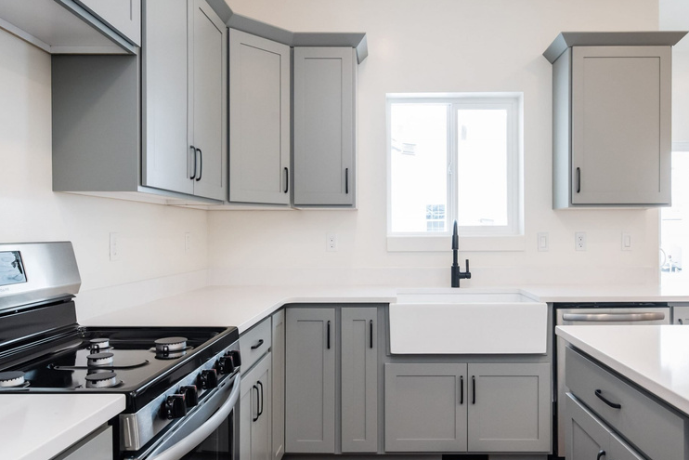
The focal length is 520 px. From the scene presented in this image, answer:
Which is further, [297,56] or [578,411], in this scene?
[297,56]

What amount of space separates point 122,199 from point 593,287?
2449mm

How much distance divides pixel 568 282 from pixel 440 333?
110 centimetres

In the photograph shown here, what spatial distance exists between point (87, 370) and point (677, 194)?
4347 millimetres

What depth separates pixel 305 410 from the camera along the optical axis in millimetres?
2585

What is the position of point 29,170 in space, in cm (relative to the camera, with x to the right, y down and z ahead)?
(-99, -18, 173)

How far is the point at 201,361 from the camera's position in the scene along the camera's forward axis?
1407 mm

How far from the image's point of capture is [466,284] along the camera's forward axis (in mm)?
3120

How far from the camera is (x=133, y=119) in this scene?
1765 millimetres

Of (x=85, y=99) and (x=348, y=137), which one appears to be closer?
(x=85, y=99)

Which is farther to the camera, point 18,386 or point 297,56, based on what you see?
point 297,56

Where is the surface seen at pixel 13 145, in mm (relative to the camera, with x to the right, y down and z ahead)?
(-996, -252, 1670)

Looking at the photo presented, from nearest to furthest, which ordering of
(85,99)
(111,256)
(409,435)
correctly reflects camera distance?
1. (85,99)
2. (111,256)
3. (409,435)

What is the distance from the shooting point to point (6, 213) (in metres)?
1.63

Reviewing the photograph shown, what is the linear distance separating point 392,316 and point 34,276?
4.97ft

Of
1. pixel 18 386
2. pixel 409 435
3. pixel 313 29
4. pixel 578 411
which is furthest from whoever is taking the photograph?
pixel 313 29

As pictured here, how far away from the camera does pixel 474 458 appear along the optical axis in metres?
2.61

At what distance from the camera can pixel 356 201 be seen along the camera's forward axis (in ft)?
10.0

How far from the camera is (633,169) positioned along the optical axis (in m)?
2.81

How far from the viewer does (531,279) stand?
3113 mm

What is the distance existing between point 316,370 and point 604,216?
6.53 ft

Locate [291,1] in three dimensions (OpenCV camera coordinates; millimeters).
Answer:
(-317, -1391, 3289)

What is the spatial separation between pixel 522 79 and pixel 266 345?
2226mm
